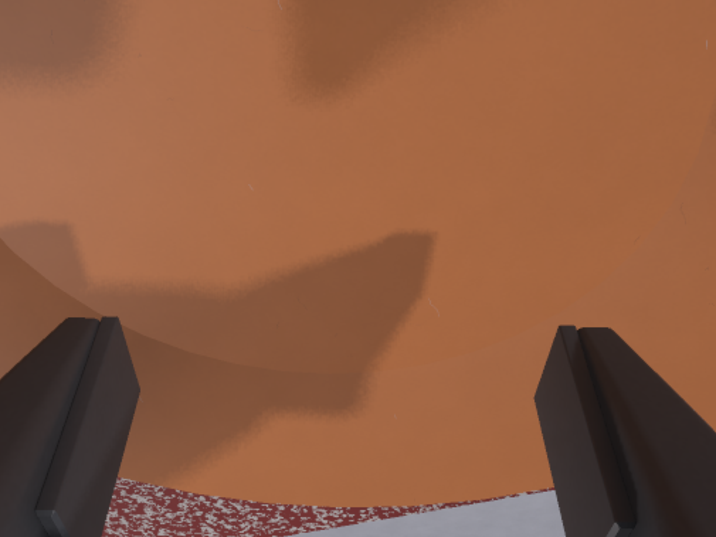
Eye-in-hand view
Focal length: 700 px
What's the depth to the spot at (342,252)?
13.9 cm

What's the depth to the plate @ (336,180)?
12.5 cm

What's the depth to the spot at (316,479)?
19.1 cm

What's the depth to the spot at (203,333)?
16.0 cm

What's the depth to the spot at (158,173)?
12.5 cm

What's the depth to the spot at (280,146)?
12.0 cm

